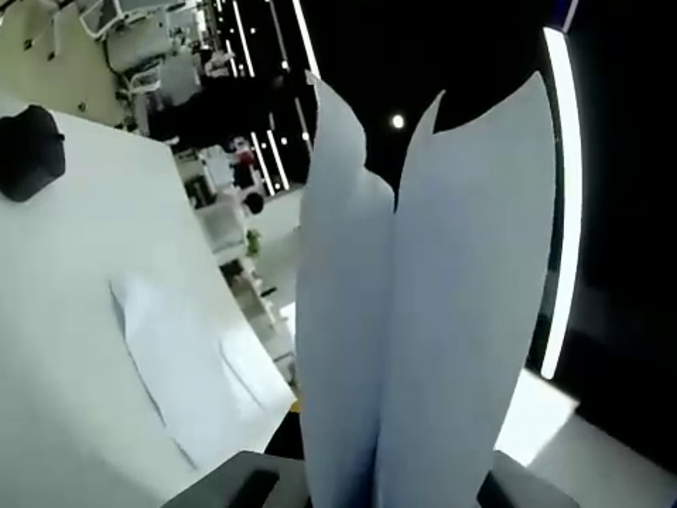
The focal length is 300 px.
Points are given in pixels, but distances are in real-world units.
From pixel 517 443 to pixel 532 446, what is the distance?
13.9cm

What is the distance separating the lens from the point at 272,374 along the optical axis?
104.5 cm

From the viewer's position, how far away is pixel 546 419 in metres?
1.873

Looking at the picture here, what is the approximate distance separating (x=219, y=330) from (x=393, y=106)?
10.625 feet

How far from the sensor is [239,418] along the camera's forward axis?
0.411 m

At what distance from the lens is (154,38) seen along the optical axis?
197.4 centimetres

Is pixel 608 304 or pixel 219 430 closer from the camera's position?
pixel 219 430

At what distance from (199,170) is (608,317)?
173.13 inches

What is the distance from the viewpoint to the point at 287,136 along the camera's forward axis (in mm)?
5203

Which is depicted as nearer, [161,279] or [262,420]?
[161,279]

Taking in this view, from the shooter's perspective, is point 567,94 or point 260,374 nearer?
point 260,374

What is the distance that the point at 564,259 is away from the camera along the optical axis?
5.118ft

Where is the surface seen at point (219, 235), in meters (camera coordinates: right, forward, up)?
(-1.021, 2.412, 0.151)

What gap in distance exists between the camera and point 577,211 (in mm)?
1349

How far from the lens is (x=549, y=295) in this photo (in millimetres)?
2260

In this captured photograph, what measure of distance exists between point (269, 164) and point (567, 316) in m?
5.114

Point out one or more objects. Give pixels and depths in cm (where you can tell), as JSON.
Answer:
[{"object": "flat sheet", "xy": [180, 362], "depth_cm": 31.2}, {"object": "white table", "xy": [12, 313]}]

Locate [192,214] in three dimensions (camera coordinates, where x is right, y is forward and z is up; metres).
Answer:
(-0.498, 0.924, 0.130)
